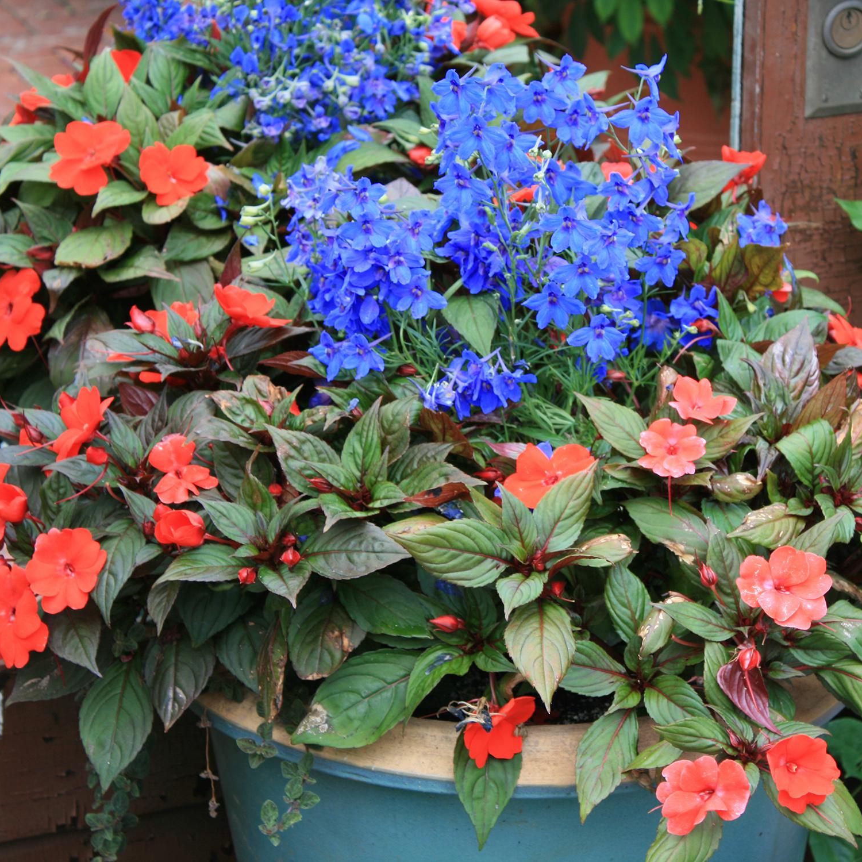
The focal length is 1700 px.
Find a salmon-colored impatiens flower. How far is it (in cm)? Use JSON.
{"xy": [12, 618], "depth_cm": 107.0}
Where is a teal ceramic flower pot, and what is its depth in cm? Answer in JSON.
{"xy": [434, 818], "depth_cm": 109.1}
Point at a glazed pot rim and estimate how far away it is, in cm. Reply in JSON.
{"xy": [439, 739], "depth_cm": 106.8}
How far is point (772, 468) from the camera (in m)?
1.138
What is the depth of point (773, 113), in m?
1.422
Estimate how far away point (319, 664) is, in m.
1.055
